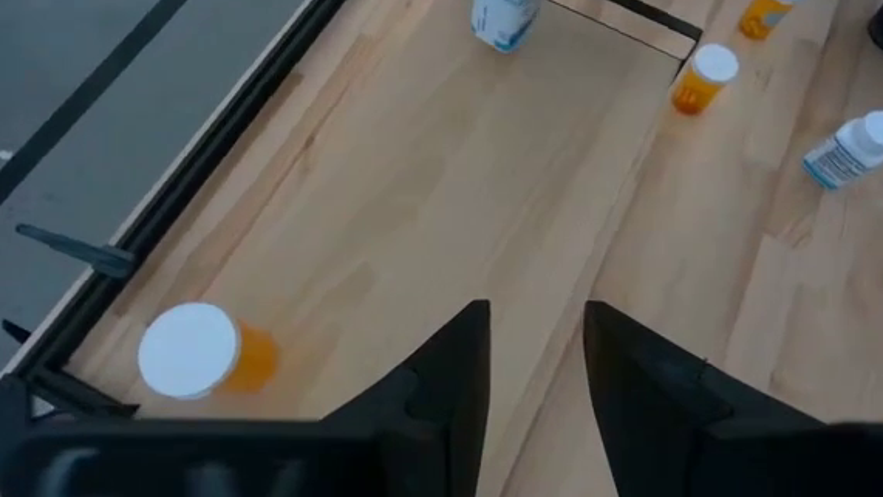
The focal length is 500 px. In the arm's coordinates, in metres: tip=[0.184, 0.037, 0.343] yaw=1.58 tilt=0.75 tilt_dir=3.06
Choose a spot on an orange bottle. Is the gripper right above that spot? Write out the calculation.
Orange bottle: at (195, 350)
Spot straight below the gripper: (480, 421)
Gap right in the picture ≈ -0.146 m
Gap up in the picture ≈ 0.020 m
Picture right, in the arm's axes = (cos(yaw), sin(yaw)) = (cos(1.58), sin(1.58)) = (-0.009, 1.000)
Picture up, in the arm's axes = (-sin(yaw), cos(yaw)) = (-1.000, -0.009)
Move = gap right × picture right + gap up × picture up = -0.146 × (-0.009, 1.000) + 0.020 × (-1.000, -0.009) = (-0.019, -0.146) m
New position = tip + move = (0.184, 0.037) + (-0.019, -0.146) = (0.165, -0.109) m
Length of the move = √((-0.019)² + (-0.146)²) = 0.147 m
Lined up (within 0.02 m)? 0.147 ≥ 0.02, so no
